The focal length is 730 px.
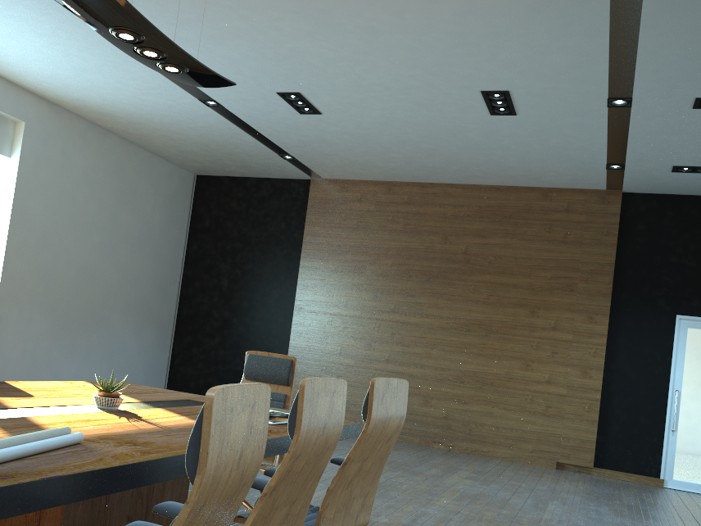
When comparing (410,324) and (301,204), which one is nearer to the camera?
(410,324)

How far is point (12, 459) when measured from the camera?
1977mm

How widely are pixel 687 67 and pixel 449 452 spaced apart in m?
5.74

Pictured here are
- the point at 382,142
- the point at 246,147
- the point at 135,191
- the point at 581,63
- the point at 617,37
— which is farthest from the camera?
the point at 135,191

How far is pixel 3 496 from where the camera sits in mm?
1694

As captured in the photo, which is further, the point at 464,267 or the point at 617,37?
the point at 464,267

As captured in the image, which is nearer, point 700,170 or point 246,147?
point 700,170

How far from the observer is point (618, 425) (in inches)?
368

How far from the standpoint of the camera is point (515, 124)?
7.62m

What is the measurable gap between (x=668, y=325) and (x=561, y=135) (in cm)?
321

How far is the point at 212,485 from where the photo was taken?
1.47m

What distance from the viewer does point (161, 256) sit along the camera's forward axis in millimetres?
11237

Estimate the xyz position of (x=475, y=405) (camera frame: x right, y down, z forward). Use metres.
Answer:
(1.70, 1.95, 9.85)

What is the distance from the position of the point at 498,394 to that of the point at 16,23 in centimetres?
713

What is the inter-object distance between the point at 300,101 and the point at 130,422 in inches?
205

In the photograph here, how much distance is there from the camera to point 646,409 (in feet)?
30.4

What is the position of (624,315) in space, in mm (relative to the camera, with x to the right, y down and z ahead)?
(3547, 679, 9518)

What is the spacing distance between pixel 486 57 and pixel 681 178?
398 centimetres

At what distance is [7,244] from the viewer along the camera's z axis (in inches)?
327

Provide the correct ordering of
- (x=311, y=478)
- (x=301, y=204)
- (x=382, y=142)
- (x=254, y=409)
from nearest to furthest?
1. (x=254, y=409)
2. (x=311, y=478)
3. (x=382, y=142)
4. (x=301, y=204)

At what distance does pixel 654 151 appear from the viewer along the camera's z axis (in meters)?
7.92

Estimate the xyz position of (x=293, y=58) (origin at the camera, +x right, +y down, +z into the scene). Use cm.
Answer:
(-51, -182, 655)

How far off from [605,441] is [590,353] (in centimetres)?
114
